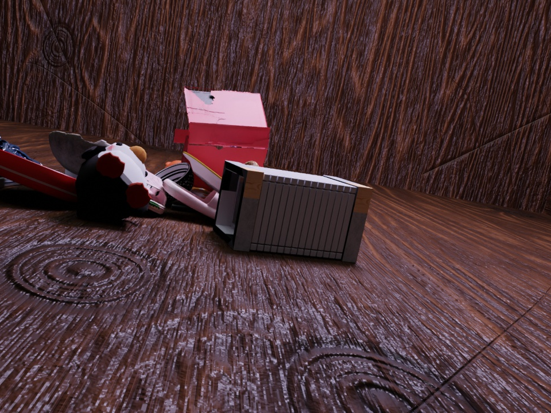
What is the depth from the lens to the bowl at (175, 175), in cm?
126.9
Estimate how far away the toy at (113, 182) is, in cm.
102.0
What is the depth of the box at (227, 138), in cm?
134.1
